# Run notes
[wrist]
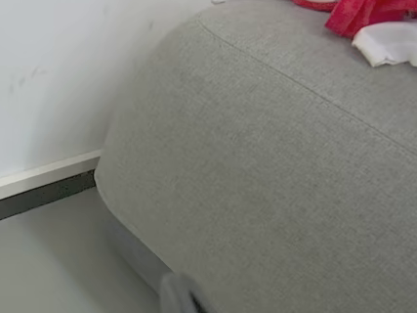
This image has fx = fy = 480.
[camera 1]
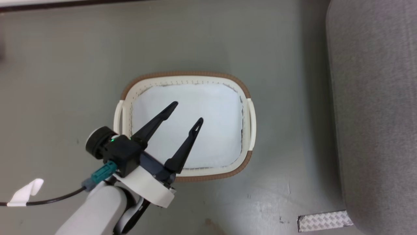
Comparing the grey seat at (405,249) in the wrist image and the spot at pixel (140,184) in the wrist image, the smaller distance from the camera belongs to the grey seat at (405,249) in the wrist image.
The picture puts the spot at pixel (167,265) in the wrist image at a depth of 54 centimetres.
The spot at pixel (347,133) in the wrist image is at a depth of 43 centimetres.
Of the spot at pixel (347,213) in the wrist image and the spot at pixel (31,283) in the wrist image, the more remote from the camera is the spot at pixel (31,283) in the wrist image.
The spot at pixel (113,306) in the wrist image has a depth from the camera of 58 centimetres.
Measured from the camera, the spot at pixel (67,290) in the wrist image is 57 centimetres away.
